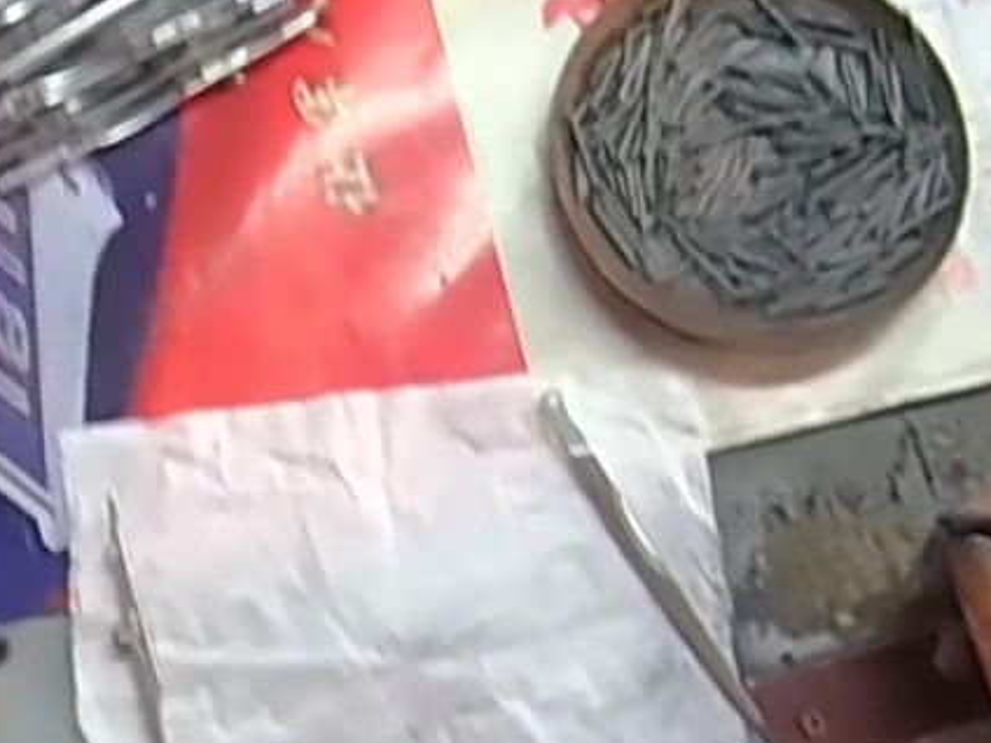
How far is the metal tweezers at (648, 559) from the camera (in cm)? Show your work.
Edge pixels: (541, 396), (759, 736)
Real size across the view ≈ 11.0 cm
Apparent size = sqrt((759 - 541)^2 + (736 - 396)^2) = 404 px
Focal length ≈ 1400 px
Distance = focal length * real size / apparent size = 1400 * 11.0 / 404 = 38.1 cm
